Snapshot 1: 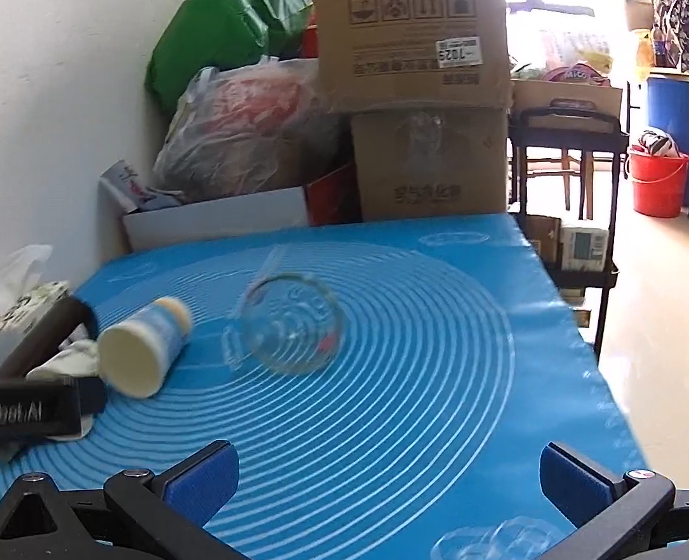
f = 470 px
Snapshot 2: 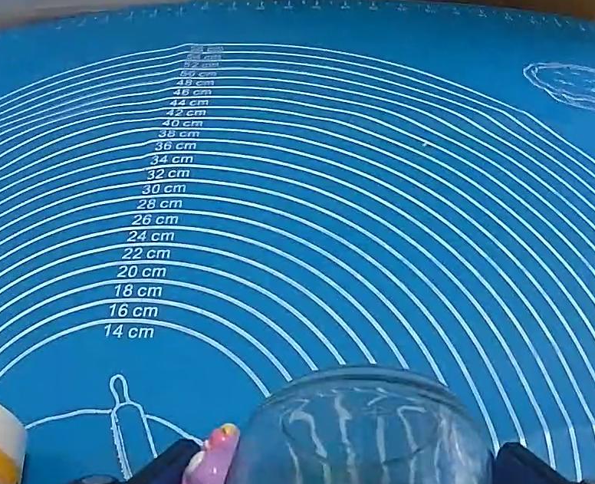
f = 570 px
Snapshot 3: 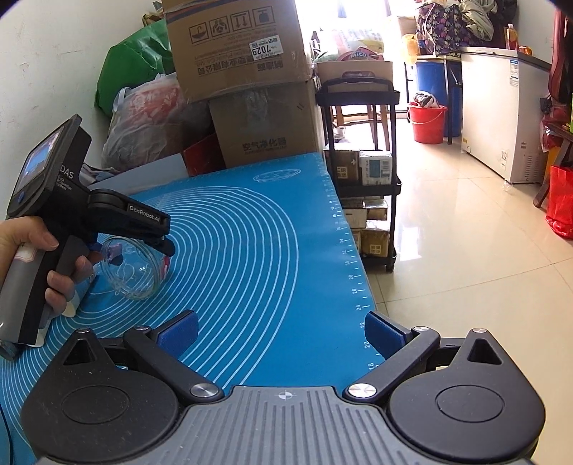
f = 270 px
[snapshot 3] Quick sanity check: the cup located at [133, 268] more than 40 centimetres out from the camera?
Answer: no
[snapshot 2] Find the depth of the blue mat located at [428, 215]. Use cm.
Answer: 24.6 centimetres, roughly.
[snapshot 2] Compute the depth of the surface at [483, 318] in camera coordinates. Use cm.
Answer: I'd estimate 21.1 centimetres.
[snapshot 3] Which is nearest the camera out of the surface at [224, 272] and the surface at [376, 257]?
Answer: It's the surface at [224, 272].
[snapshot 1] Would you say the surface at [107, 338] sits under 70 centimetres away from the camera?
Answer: yes
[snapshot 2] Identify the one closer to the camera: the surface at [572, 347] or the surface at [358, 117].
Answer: The surface at [572, 347] is in front.
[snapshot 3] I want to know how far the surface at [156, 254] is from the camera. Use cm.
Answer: 25.4 centimetres from the camera.
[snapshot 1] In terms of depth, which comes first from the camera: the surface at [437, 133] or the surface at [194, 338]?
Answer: The surface at [194, 338].
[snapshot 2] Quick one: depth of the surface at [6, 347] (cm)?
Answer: It's about 21.2 centimetres away.
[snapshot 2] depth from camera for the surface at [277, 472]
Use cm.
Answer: The camera is 11.0 centimetres from the surface at [277, 472].
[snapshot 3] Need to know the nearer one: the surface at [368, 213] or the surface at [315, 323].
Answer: Looks like the surface at [315, 323].
